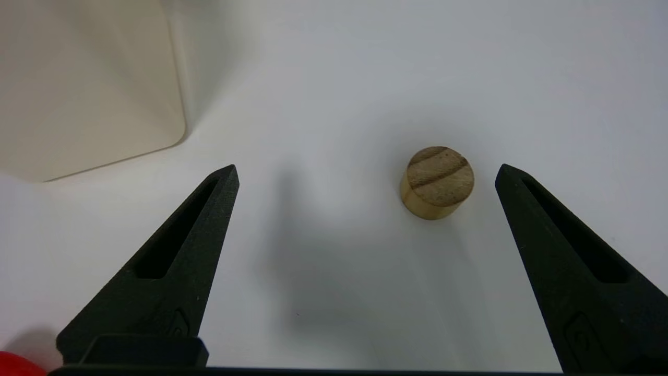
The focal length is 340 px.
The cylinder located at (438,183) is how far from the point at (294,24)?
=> 14.8cm
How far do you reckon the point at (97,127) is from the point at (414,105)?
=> 16.9cm
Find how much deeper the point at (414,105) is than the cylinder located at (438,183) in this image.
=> 4.7cm
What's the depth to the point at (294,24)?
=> 22.5cm
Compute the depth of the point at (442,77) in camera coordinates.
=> 21.2cm
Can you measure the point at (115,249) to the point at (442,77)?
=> 21.1cm
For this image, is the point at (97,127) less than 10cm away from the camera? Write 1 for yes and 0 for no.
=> 0
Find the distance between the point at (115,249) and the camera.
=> 17.4cm
